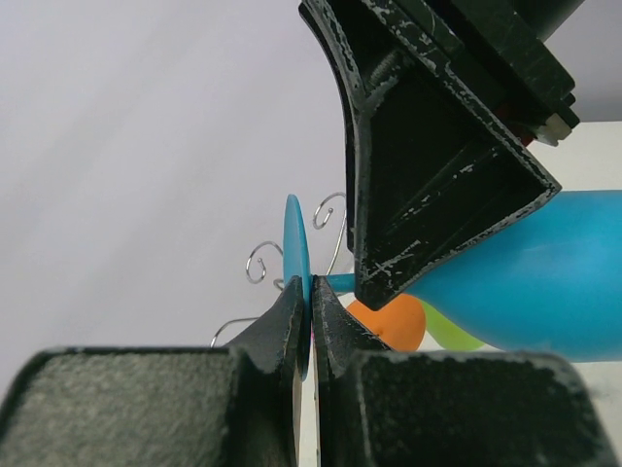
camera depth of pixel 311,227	0.799 m
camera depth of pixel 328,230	0.827 m
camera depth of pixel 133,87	0.564 m
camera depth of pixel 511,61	0.105 m
